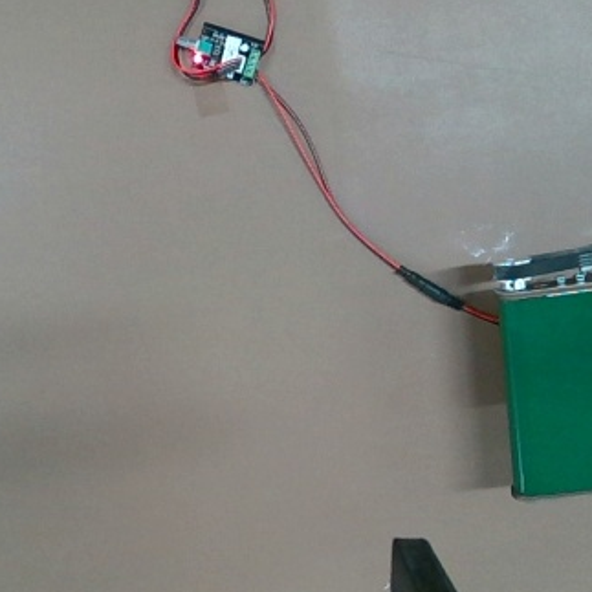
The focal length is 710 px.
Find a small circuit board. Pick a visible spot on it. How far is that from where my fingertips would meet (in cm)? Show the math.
Where the fingertips would meet: at (186, 558), depth ≈ 16.4 cm
Small circuit board: at (219, 44), depth ≈ 53.9 cm
Ahead = object depth - fingertip depth = 53.9 - 16.4 = 37.5 cm
Right of the fingertips ≈ 0.1 cm
Down from the fingertips ≈ -24.9 cm
Total distance = √(ahead² + right² + down²) = √(37.5² + 0.1² + (-24.9)²) = 45.0 cm
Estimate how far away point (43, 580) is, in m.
0.619
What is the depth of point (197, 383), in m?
0.588
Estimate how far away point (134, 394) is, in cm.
59.1
